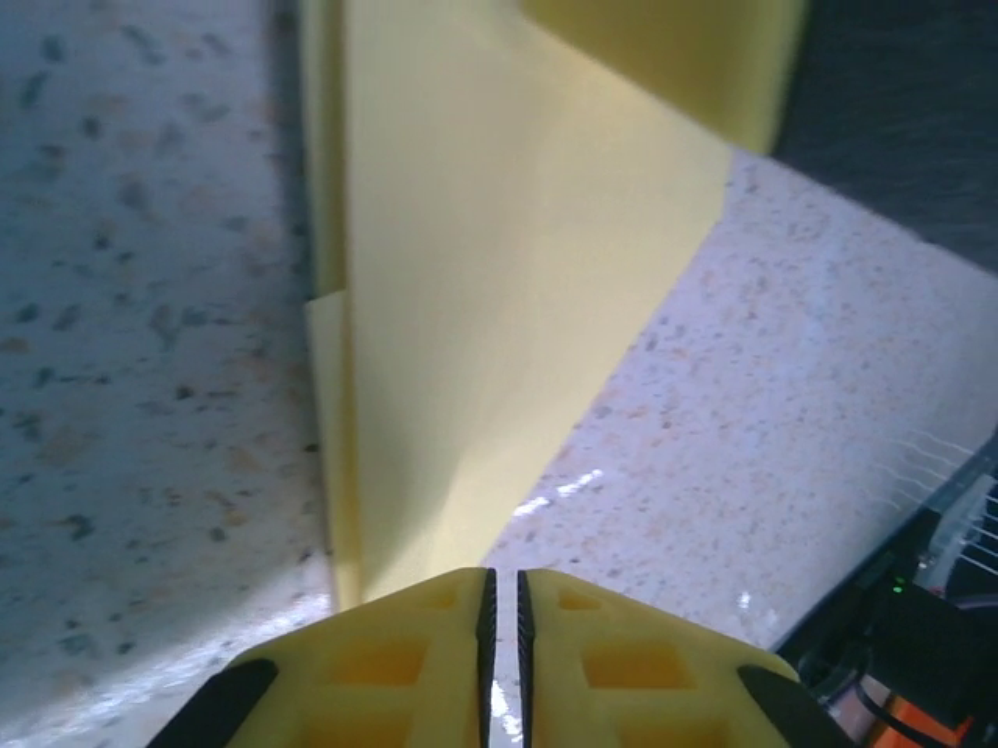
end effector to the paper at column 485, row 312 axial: 2.8 cm
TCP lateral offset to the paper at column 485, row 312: left by 0.4 cm
